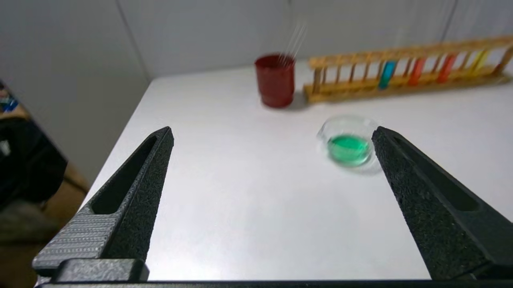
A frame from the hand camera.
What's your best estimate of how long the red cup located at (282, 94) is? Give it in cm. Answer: 11.2
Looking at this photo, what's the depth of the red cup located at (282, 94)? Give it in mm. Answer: 512
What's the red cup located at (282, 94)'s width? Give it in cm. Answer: 7.1
